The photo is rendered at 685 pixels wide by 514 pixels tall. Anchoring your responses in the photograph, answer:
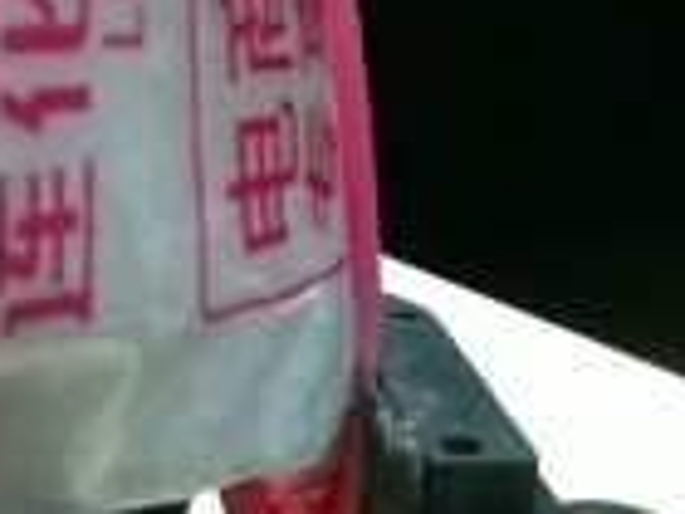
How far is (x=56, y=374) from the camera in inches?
2.66

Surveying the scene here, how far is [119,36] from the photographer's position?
2.56 inches

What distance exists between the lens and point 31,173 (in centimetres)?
6.3

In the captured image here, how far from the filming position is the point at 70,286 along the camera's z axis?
6.6 centimetres

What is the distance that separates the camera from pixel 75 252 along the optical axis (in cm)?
6.6

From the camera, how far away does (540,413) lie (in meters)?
0.322

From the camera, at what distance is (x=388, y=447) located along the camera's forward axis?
8.3 cm

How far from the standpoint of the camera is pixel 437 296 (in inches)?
15.36

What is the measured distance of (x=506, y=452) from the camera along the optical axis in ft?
0.266
